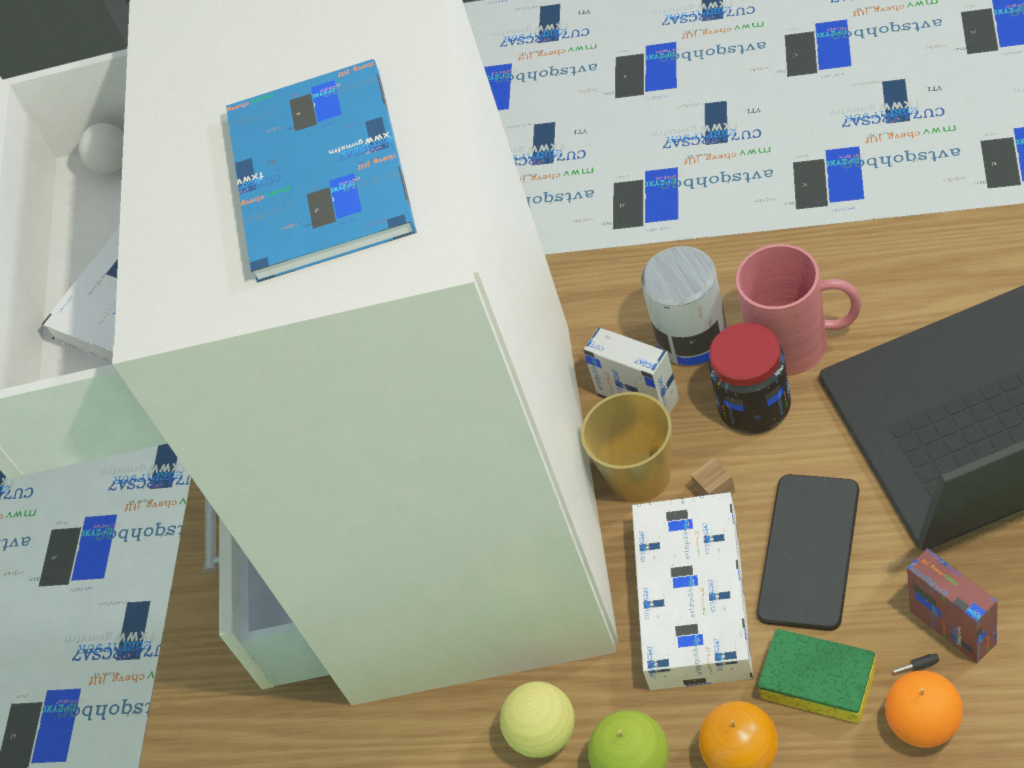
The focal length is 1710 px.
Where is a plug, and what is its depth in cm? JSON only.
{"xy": [919, 663], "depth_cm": 149.8}
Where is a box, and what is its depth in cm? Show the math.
Location: (952, 605)
Edge pixels: (907, 569), (996, 639)
Span in the image = √((996 − 907)² + (639 − 569)²) = 113 px
Physical span ≈ 10.1 cm
Distance from the camera = focal length × physical span ÷ span in the image = 1710 × 10.1 ÷ 113 = 152.8 cm
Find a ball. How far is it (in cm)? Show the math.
Location: (102, 148)
Edge pixels: (101, 123), (101, 172)
Span in the image = 172 − 123 = 49 px
Physical span ≈ 4.1 cm
Distance from the camera = focal length × physical span ÷ span in the image = 1710 × 4.1 ÷ 49 = 143.1 cm
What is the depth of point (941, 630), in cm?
150.9
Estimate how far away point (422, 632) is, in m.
1.51
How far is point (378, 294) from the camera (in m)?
1.15
